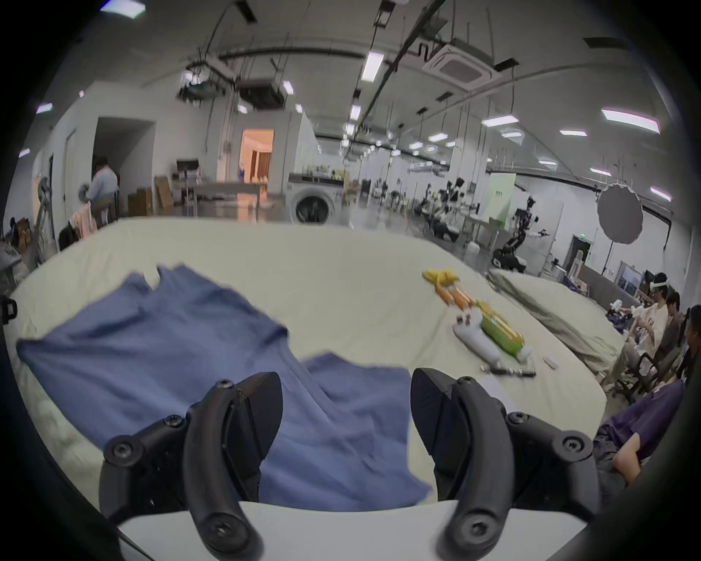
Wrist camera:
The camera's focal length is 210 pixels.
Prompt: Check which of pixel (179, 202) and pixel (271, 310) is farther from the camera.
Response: pixel (179, 202)

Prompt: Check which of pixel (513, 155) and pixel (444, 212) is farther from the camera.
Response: pixel (513, 155)

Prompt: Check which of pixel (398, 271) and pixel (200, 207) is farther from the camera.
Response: pixel (200, 207)

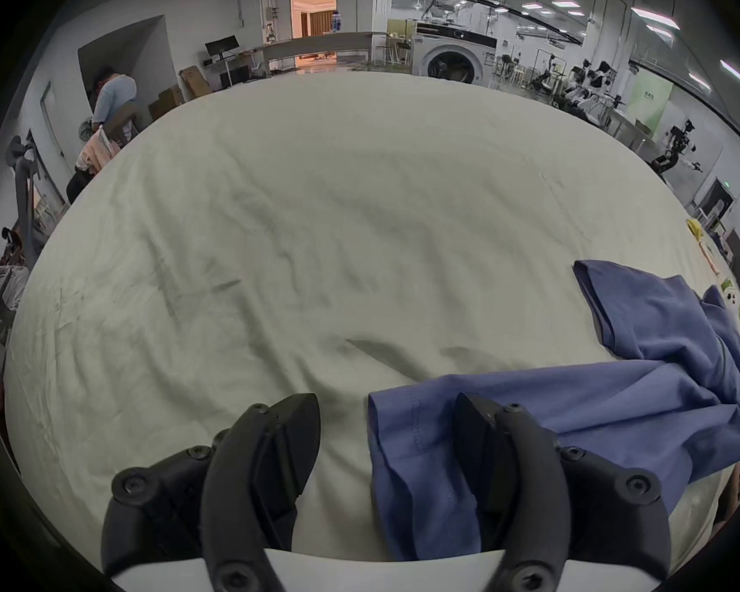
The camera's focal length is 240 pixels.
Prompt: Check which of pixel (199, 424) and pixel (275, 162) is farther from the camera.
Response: pixel (275, 162)

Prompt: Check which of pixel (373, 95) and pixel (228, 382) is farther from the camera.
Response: pixel (373, 95)

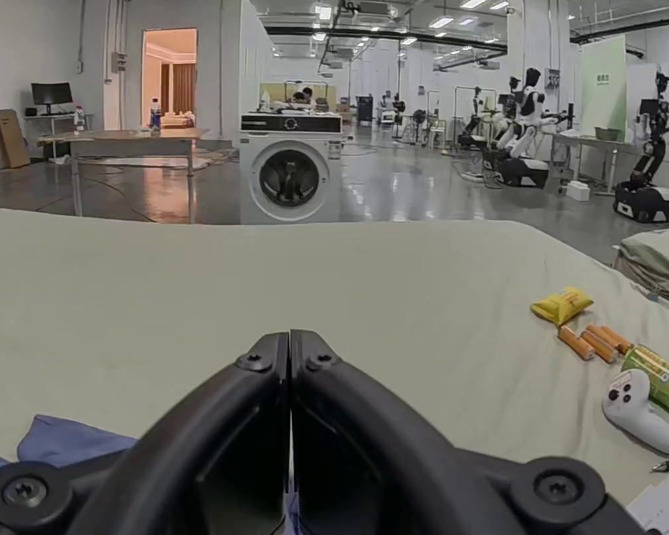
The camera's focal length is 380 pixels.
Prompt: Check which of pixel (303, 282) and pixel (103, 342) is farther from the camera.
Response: pixel (303, 282)

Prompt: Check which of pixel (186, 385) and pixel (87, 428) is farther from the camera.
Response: pixel (186, 385)

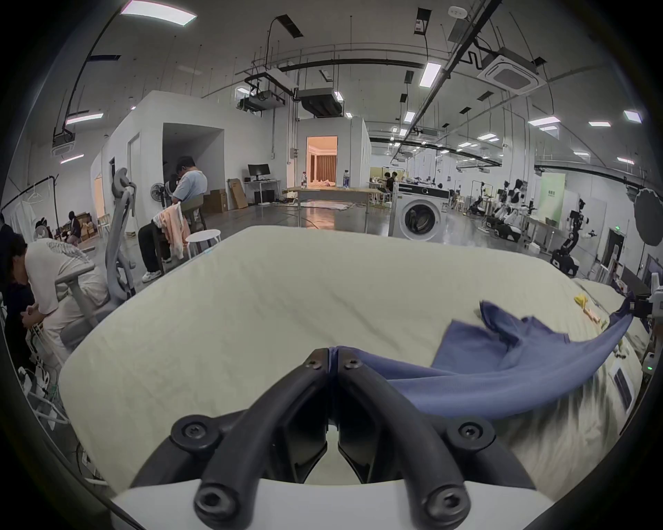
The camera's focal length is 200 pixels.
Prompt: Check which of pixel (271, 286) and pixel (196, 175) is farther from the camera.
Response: pixel (196, 175)

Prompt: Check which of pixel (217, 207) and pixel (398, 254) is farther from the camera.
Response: pixel (217, 207)

